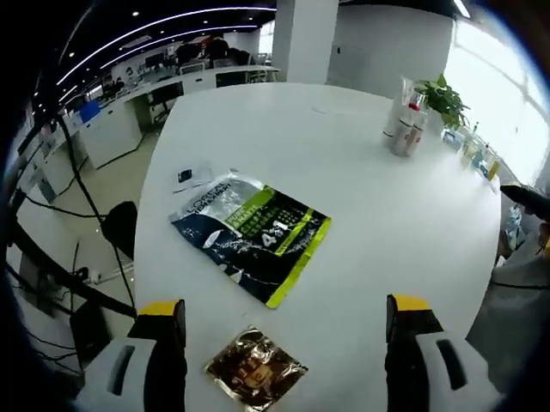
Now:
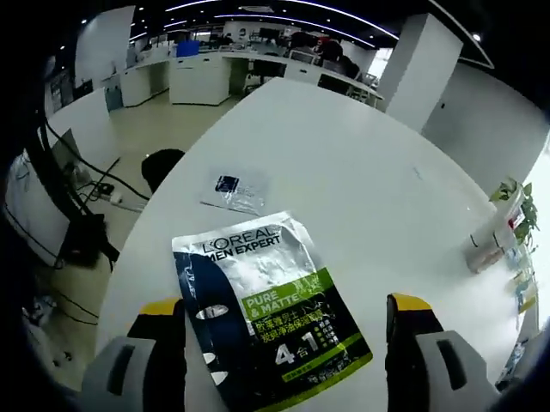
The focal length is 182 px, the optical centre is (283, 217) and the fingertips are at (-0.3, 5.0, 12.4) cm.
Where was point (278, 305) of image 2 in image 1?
[247, 215]
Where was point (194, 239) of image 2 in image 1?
[180, 210]
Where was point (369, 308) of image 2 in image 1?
[311, 192]
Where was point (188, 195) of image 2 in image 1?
[163, 194]
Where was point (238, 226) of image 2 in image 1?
[203, 191]
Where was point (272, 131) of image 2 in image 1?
[199, 134]
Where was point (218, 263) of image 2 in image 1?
[201, 213]
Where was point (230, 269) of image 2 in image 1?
[210, 211]
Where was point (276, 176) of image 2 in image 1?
[213, 157]
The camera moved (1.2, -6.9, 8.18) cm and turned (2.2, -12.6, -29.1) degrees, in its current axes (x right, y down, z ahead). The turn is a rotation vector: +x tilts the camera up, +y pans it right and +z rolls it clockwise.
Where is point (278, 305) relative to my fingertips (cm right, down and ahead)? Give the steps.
In image 1: (247, 215)
Lens distortion: too large to triangulate
Depth: about 12.5 cm
Right of the camera: about -0.4 cm
Down from the camera: about 6.6 cm
From the fingertips = (right, down, depth) - fingertips = (-0.4, 6.6, 12.5) - (-0.3, 5.0, 12.4) = (-0.1, 1.6, 0.1) cm
Between the fingers? maybe
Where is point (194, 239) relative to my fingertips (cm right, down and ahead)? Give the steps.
In image 1: (180, 210)
Lens distortion: too large to triangulate
Depth: about 14.3 cm
Right of the camera: about -7.6 cm
Down from the camera: about 1.9 cm
From the fingertips = (right, down, depth) - fingertips = (-7.6, 1.9, 14.3) - (-0.3, 5.0, 12.4) = (-7.3, -3.1, 1.9) cm
Between the fingers? no
